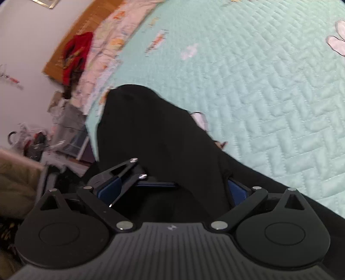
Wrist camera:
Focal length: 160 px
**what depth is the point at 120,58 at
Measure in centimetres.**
84.0 cm.

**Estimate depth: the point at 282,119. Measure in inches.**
5.9 in.

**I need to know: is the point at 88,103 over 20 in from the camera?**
Yes.

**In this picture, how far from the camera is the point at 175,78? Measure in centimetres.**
33.2 cm.

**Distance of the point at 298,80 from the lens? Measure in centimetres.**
14.6 cm.

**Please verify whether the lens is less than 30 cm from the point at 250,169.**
Yes.

